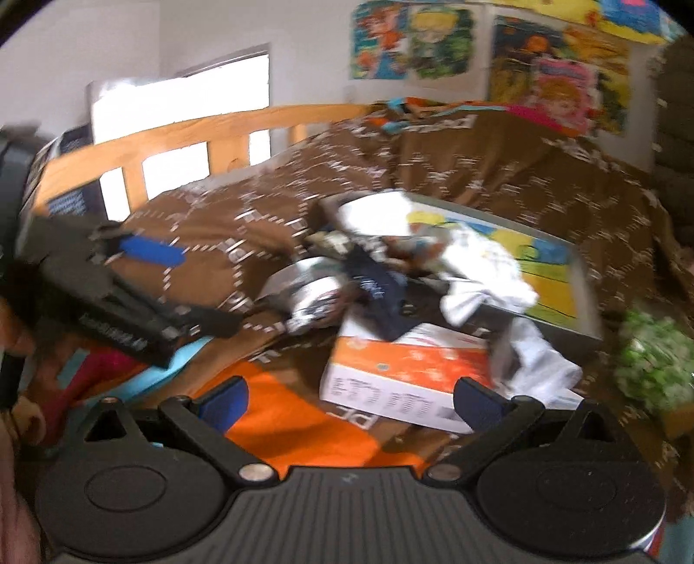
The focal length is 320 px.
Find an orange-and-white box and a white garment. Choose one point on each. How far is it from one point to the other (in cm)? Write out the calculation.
Orange-and-white box: pixel (404, 378), depth ≈ 22.3 cm
White garment: pixel (482, 269), depth ≈ 31.1 cm
Gap in the image plane ≈ 13.1 cm
Depth gap = 31.1 − 22.3 = 8.8 cm
Total distance = √(gap in the image plane² + depth gap²) = √(13.1² + 8.8²) = 15.8 cm
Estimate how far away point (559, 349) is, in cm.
28.5
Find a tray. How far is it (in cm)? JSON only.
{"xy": [581, 278], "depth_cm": 37.5}
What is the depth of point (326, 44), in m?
1.07
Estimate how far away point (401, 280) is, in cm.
28.3
